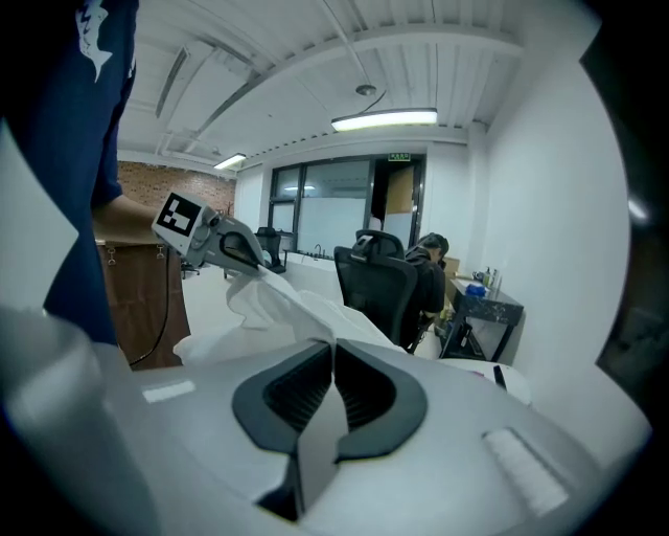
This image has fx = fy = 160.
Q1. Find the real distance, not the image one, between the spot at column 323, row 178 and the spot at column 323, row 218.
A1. 0.86 m

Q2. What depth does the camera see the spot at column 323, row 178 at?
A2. 3.08 m

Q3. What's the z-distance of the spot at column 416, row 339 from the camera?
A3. 0.88 m

